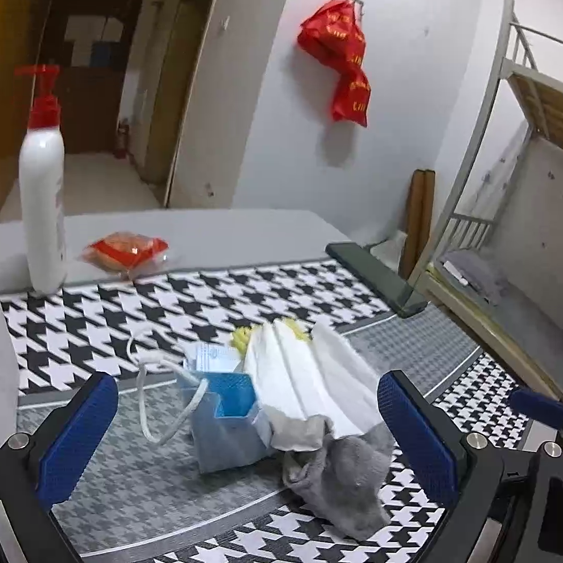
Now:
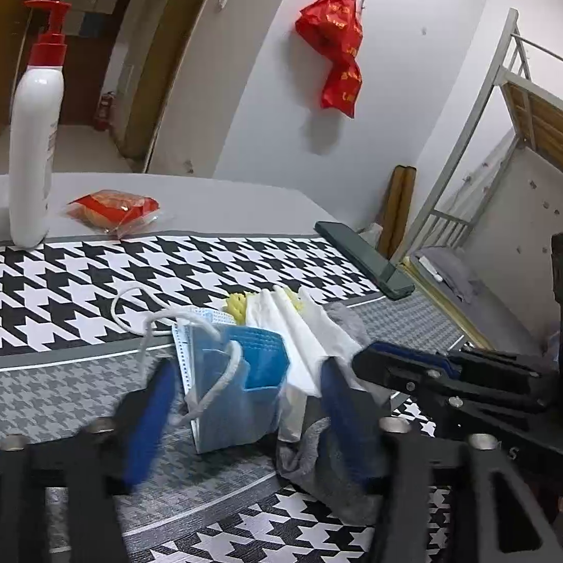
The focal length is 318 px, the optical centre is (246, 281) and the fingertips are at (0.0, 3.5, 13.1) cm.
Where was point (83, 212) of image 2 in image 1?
[97, 256]
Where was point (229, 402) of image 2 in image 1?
[211, 430]
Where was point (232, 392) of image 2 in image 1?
[208, 420]
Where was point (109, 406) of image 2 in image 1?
[122, 437]
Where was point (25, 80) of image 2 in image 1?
[27, 145]
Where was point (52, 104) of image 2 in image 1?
[55, 164]
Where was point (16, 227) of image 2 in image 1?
[35, 277]
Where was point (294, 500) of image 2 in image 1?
[288, 520]
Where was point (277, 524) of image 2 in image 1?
[269, 540]
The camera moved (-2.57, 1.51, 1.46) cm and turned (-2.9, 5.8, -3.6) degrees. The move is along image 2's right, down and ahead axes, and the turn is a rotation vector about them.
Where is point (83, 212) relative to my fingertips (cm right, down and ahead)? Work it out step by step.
Match in image 1: (97, 256)
Lens distortion: too large to triangulate
Estimated depth ≈ 27.4 cm
Right of the camera ≈ -15.9 cm
Down from the camera ≈ -6.7 cm
Offset = (right, down, depth) − fingertips = (-15.9, -6.7, 27.4) − (0.0, 3.5, 13.1) = (-15.9, -10.2, 14.3) cm
If I closed now, would that point be between the fingertips? no
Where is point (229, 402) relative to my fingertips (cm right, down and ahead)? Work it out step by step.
Match in image 1: (211, 430)
Lens distortion: noticeable, but triangulation still works here
With the camera's turn undone = (211, 430) rotated by (2.9, -5.8, 3.6) degrees = (170, 410)
Parallax in x = 170 − 229 = -59 px
Pixels from centre = 170 − 246 = -76 px
Depth = (focal length × move right − pixels from centre × move ahead) ÷ parallax = (318 × (-2.57) − (-76) × 1.46) ÷ (-59) = (-817.26 − (-110.96)) ÷ (-59) = -706.3 ÷ (-59) = 12.0 cm
Right of the camera ≈ -0.7 cm
Down from the camera ≈ 4.8 cm
Offset = (right, down, depth) − fingertips = (-0.7, 4.8, 12.0) − (0.0, 3.5, 13.1) = (-0.7, 1.3, -1.1) cm
If I closed now, would that point be between the fingertips? maybe
